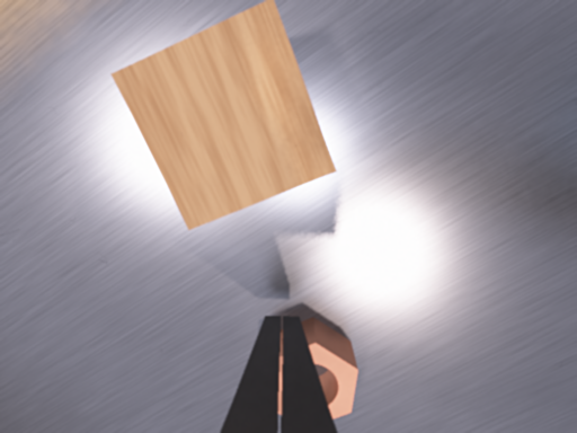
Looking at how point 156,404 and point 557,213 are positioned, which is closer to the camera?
point 557,213

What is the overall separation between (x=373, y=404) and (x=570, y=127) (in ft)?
0.416

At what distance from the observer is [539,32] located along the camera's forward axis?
0.357 feet

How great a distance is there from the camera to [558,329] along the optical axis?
13.6 cm

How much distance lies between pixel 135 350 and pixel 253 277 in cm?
5.9

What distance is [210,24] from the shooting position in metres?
0.110

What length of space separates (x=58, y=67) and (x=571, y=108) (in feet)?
0.556

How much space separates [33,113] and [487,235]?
165mm

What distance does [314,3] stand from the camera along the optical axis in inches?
4.26

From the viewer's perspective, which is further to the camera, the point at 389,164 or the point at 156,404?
the point at 156,404

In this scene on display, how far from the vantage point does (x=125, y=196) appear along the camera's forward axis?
0.413ft

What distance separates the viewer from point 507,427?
149mm

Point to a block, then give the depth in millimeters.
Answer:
(227, 116), 80 millimeters

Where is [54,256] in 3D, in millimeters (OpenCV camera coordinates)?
(-89, 15, 133)

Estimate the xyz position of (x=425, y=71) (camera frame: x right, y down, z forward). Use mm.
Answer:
(44, -47, 113)

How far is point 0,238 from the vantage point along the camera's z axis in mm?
131

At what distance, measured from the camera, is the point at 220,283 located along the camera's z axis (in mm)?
134
